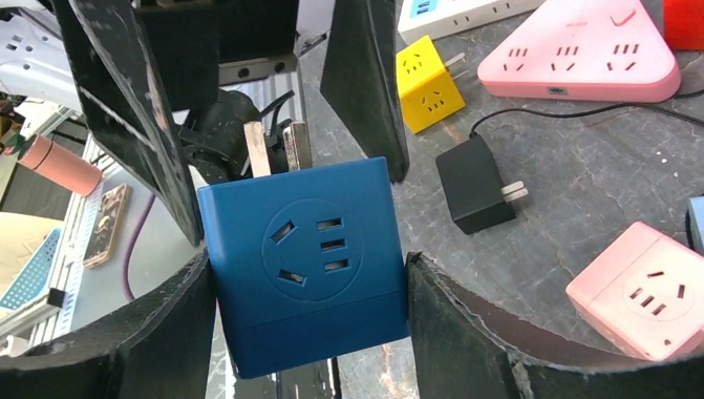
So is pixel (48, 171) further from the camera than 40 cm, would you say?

yes

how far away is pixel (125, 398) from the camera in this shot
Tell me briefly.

From the lens, pixel (125, 398) is about 6.8 cm away.

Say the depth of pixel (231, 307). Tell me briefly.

Measured from the camera, pixel (231, 307) is 12.7 cm away.

